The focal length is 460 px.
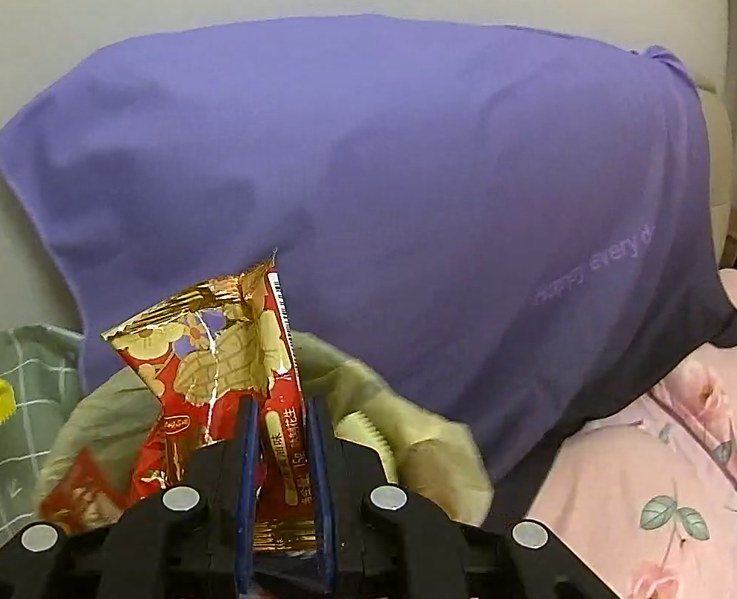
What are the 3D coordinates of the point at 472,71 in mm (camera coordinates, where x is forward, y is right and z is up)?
(388, 105, 209)

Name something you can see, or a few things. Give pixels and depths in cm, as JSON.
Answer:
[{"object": "red-and-gold snack wrapper", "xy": [219, 369], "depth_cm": 12.3}, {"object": "purple cloth", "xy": [390, 205], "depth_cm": 33.9}]

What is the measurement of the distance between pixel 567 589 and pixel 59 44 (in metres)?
0.426

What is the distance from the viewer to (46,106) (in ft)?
0.842

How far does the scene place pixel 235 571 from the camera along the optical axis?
0.209 feet

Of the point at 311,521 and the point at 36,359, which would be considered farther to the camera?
the point at 36,359

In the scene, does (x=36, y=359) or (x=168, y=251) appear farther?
(x=36, y=359)

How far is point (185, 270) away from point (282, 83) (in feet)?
0.504

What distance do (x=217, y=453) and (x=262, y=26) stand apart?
0.358 meters

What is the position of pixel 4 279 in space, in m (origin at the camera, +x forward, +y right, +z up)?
(0.326, -0.330, 0.019)

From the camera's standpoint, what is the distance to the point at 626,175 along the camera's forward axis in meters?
0.517

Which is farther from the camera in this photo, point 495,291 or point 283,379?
point 495,291

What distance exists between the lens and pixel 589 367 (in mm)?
523

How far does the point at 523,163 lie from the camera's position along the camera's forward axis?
1.345 feet

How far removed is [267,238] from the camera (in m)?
0.298

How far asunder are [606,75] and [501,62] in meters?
0.222

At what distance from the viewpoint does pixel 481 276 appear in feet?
1.360

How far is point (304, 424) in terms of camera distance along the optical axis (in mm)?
114
